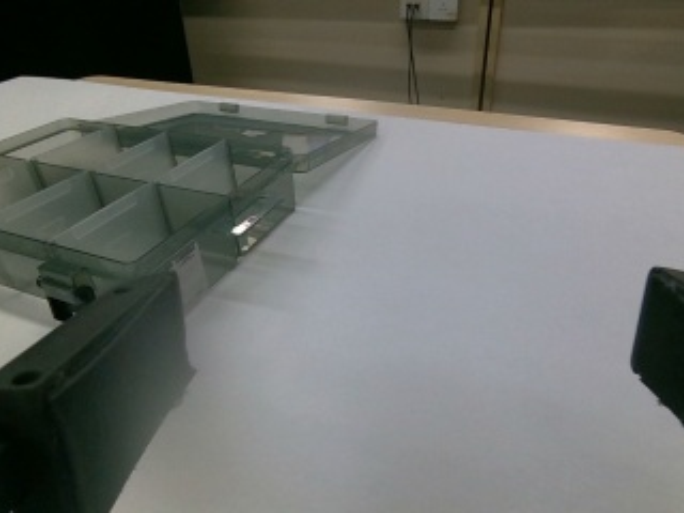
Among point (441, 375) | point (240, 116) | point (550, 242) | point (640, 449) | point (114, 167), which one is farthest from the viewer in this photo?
point (240, 116)

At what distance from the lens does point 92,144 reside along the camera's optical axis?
1.057 ft

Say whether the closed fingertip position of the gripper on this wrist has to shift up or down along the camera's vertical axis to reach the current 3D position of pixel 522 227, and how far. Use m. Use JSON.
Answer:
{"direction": "up", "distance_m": 0.023}

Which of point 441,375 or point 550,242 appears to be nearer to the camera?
point 441,375

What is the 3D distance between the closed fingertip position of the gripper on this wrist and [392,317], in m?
0.10

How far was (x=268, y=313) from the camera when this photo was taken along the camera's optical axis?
8.78 inches

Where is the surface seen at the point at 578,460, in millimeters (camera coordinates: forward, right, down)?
(151, 79, 69)

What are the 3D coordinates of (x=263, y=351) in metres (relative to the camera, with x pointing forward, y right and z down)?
(0.204, -0.033, 0.041)

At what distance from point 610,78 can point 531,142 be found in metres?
1.23

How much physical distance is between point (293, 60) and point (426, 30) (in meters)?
0.47

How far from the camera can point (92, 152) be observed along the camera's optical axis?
32.3 cm

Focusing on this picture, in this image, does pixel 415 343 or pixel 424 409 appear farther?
pixel 415 343

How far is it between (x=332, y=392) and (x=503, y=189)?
19.6 cm

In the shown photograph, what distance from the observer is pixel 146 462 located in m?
0.17

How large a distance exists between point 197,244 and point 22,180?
14.8 cm

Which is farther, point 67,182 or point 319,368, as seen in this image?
point 67,182

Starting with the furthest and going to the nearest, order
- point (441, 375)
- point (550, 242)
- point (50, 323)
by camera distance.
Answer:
point (550, 242), point (50, 323), point (441, 375)

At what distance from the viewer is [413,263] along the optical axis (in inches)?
9.73

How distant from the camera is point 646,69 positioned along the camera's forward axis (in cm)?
128.4

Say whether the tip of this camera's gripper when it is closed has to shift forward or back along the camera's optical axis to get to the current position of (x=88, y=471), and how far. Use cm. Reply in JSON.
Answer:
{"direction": "back", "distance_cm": 4.8}

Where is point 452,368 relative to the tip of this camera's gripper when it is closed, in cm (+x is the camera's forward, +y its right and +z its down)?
(7.5, 3.0, 3.9)

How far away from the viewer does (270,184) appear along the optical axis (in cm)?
25.9

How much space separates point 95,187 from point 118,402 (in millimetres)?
232

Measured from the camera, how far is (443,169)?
337 millimetres

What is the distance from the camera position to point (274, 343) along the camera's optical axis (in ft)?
0.68

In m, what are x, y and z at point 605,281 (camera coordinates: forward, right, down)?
(0.224, 0.132, 0.012)

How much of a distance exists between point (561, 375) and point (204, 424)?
13.9cm
